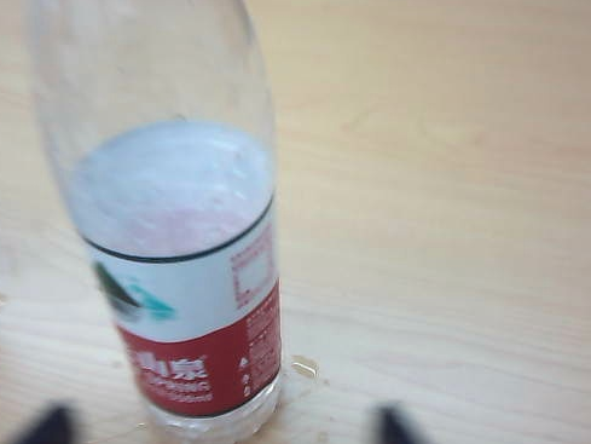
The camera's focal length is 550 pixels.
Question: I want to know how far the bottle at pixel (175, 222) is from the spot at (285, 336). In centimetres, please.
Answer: 15.3 cm

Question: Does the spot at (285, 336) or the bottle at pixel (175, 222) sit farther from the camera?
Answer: The spot at (285, 336)

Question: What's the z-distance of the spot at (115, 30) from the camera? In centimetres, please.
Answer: 11.8 cm

